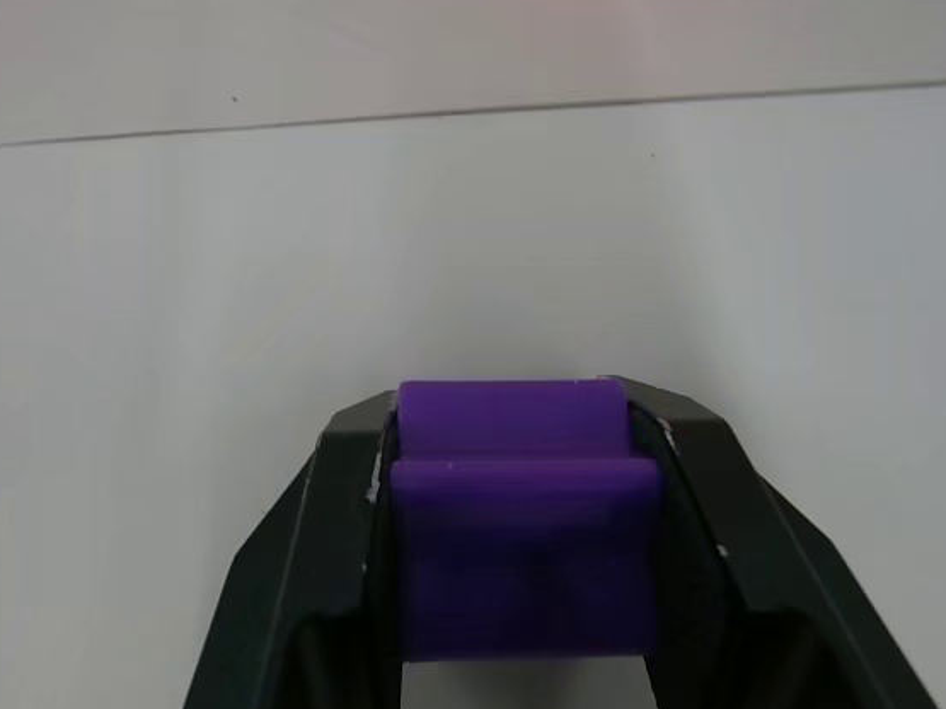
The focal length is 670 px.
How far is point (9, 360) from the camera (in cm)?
11.1
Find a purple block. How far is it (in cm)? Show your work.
Position in the image: (527, 505)
Edges: (525, 383), (528, 655)
Size in pixels = √((528 - 525)² + (655 - 383)²) = 272 px
Physical size ≈ 3.0 cm
Distance = focal length × physical size / size in pixels = 670 × 3.0 / 272 = 7.4 cm
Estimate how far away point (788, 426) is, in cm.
10.4
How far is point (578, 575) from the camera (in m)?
0.070
